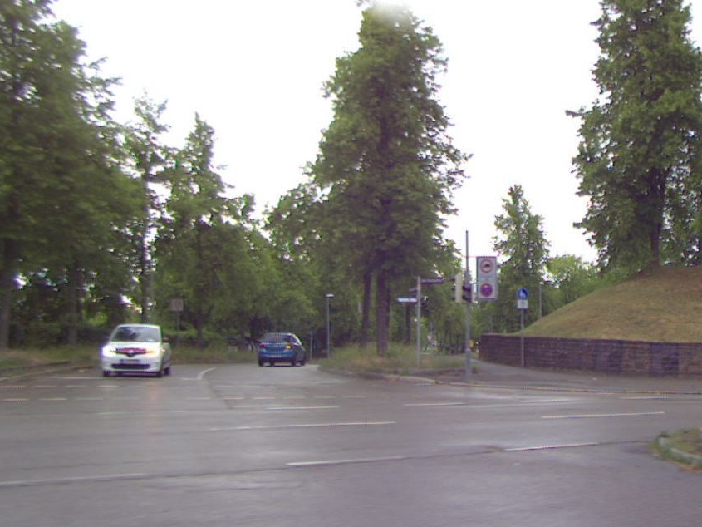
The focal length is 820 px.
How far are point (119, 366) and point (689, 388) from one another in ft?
53.1

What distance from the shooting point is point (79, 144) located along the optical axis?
26.1 metres

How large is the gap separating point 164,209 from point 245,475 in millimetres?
34510

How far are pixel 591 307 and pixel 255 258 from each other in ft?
92.3

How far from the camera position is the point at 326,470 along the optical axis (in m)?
8.13

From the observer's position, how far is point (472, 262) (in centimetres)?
2375

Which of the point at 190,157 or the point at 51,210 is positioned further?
the point at 190,157

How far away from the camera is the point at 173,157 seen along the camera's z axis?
137 feet

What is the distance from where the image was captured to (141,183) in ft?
118

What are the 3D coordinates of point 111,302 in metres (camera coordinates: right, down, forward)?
(-13.21, 2.19, 47.97)

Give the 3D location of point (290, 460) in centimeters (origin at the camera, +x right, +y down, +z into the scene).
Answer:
(-63, 201, 868)

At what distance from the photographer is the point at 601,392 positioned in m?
19.5

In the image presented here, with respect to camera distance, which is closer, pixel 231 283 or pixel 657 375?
pixel 657 375

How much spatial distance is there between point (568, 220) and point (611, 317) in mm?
9702

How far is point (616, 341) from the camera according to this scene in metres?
27.2

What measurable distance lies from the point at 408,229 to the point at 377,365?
4476 millimetres

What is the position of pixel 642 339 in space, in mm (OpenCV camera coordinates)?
(9949, 2442, 26833)

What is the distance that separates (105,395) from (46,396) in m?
1.10

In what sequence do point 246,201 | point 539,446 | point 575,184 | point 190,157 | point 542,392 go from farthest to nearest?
1. point 246,201
2. point 190,157
3. point 575,184
4. point 542,392
5. point 539,446

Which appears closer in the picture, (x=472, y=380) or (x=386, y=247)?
(x=472, y=380)

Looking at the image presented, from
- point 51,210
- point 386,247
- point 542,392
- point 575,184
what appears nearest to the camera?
point 542,392

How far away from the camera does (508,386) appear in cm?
2105

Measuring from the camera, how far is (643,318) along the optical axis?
29485 millimetres
